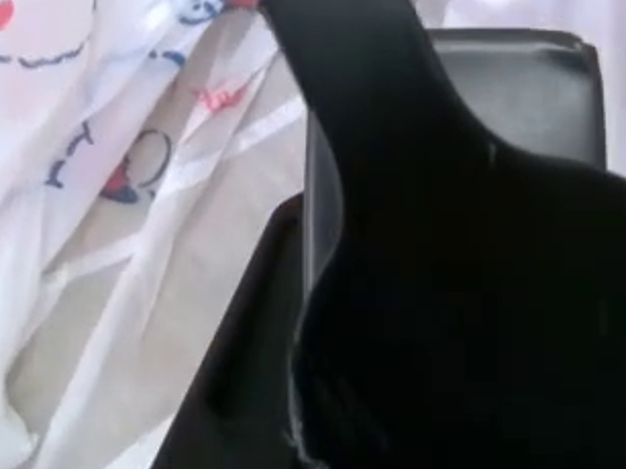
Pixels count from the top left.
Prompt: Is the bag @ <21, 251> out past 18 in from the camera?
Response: no

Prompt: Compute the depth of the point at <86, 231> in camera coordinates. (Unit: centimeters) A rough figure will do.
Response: about 28 cm

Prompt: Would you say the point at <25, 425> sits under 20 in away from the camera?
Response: yes

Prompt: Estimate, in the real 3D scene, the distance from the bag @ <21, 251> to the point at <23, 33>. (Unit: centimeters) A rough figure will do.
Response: about 8 cm

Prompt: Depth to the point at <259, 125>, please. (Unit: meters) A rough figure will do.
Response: about 0.29 m

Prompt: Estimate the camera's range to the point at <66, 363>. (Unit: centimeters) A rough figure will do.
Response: about 28 cm

